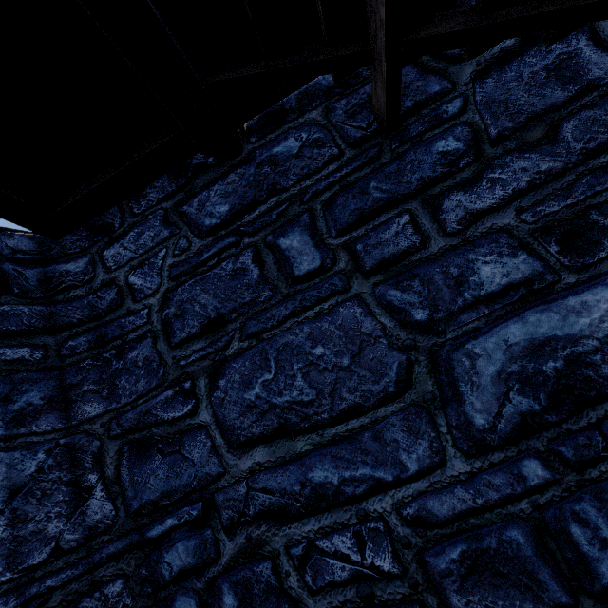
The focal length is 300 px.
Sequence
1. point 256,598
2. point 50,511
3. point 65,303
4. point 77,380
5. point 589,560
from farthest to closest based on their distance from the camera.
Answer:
point 65,303
point 77,380
point 50,511
point 256,598
point 589,560

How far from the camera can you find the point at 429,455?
1567 millimetres

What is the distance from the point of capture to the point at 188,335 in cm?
212

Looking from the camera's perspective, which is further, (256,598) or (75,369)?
(75,369)

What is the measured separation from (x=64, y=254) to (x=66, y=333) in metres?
0.73

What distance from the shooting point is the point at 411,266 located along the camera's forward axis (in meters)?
1.82

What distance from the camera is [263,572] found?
5.39ft

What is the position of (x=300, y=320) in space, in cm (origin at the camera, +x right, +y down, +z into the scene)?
(-2, 11, 193)

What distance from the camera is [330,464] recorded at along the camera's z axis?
1.68m

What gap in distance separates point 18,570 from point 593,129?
3.95 meters

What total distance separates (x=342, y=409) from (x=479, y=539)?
0.85 metres

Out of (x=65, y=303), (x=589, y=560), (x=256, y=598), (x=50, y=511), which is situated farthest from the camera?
(x=65, y=303)

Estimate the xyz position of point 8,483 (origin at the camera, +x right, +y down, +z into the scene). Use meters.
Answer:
(-1.68, 1.02, 1.72)

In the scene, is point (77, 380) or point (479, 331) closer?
point (479, 331)

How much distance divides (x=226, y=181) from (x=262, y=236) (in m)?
0.59

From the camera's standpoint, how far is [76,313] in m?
2.37

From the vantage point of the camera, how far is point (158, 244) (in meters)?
2.39

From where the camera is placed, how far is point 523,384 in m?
1.53

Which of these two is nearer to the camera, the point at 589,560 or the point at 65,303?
the point at 589,560

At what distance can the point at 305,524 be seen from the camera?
1645mm

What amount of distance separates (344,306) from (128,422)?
5.47 feet

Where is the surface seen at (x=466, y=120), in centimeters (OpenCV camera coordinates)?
(105, -118, 195)

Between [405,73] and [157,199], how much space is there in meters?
2.11
